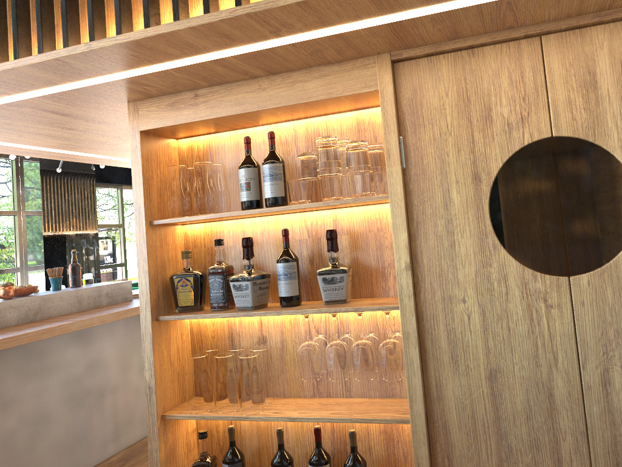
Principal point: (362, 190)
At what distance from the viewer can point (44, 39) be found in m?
1.70

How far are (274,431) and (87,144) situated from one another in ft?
6.03

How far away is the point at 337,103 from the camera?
2.01 m

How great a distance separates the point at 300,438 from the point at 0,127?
6.19 feet

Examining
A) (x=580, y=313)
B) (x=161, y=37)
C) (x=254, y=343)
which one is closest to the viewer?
(x=161, y=37)

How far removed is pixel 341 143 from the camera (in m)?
2.03

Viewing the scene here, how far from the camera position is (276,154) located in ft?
6.78

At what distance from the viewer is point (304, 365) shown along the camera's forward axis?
1.96 metres

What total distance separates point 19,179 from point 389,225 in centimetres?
771

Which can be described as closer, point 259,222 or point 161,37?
point 161,37

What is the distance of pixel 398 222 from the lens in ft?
6.01

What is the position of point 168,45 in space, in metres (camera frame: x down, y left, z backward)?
(-0.43, 0.58, -1.61)

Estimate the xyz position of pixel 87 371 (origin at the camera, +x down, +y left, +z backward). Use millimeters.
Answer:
(1238, 1873, -3681)

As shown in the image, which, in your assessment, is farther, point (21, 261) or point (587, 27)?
point (21, 261)

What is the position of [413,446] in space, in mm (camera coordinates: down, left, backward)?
(845, -170, -1784)

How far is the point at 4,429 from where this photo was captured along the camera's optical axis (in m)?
3.08

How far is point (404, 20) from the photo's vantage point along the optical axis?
159 cm

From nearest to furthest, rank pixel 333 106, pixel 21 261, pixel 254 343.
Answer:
pixel 333 106
pixel 254 343
pixel 21 261

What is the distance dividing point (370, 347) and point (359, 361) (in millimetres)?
61

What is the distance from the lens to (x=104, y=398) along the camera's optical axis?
149 inches

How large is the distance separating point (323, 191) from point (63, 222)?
24.5ft

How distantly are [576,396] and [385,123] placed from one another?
3.48 ft
